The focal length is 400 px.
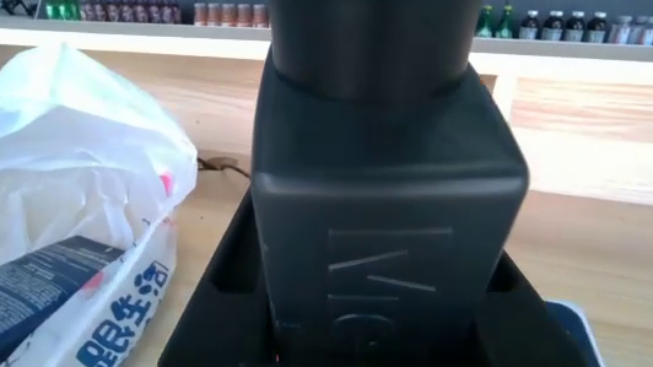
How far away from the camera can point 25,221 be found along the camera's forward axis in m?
0.295

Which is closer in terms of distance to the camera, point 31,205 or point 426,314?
point 426,314

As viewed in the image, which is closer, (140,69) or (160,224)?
(160,224)

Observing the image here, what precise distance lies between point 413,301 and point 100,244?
0.315 m

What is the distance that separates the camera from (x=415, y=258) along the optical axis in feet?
0.201

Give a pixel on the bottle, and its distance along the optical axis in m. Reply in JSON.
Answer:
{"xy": [505, 25], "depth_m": 1.672}

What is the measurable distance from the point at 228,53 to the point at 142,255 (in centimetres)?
23.9

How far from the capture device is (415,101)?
0.205 ft

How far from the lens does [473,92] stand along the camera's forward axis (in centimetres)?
6.6

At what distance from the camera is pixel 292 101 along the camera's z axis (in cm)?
6.3

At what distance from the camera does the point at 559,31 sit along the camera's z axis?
159.8cm

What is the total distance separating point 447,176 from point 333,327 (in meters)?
0.036

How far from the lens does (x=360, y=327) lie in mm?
72

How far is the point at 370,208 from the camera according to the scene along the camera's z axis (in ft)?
0.181

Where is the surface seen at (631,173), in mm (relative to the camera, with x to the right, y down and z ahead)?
(339, -11, 447)

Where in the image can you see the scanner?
(575, 329)

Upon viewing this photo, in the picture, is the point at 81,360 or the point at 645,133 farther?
the point at 645,133

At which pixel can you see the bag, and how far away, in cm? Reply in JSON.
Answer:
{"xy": [53, 201], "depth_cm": 29.6}

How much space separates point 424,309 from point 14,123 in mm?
288

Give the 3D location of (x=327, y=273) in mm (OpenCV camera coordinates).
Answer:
(0, 14, 63)
